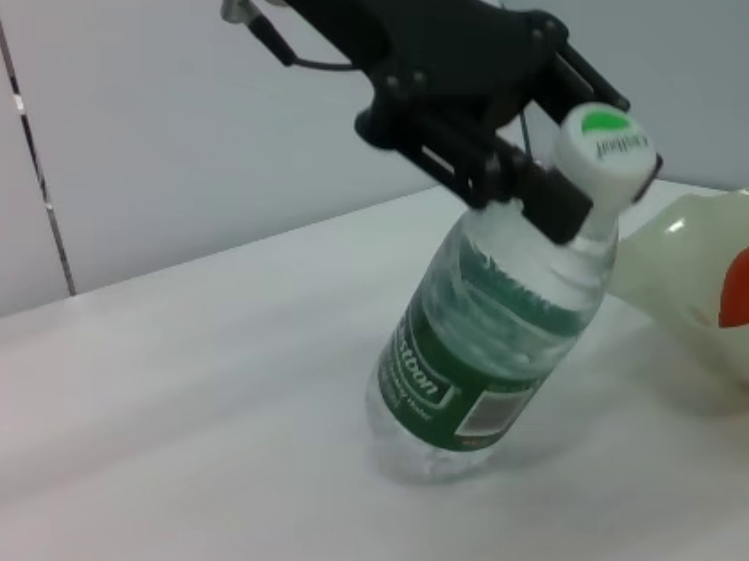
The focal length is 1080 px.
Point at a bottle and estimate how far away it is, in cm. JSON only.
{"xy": [504, 302], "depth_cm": 36.9}
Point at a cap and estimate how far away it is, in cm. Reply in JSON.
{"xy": [603, 150], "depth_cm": 34.8}
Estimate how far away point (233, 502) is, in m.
0.45
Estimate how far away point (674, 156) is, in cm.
83.7
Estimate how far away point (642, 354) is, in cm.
52.9
